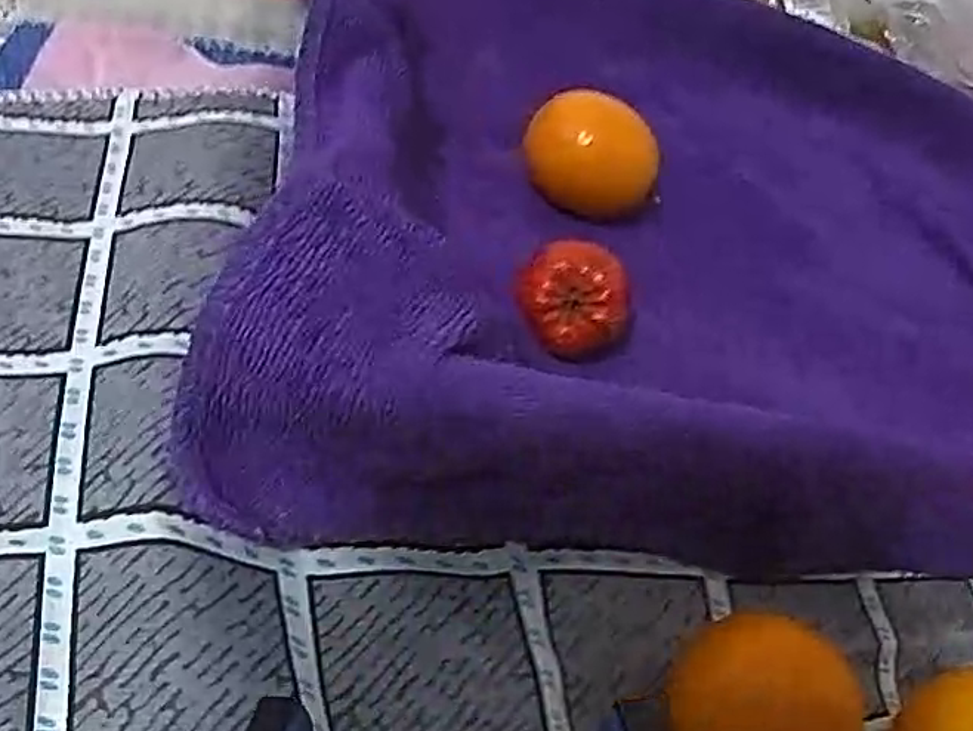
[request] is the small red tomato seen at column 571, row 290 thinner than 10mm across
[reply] no
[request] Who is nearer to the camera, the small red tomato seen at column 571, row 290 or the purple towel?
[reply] small red tomato
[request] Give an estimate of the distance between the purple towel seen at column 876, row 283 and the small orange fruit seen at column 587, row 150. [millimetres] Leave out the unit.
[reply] 114
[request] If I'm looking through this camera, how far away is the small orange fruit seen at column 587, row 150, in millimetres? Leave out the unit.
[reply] 207
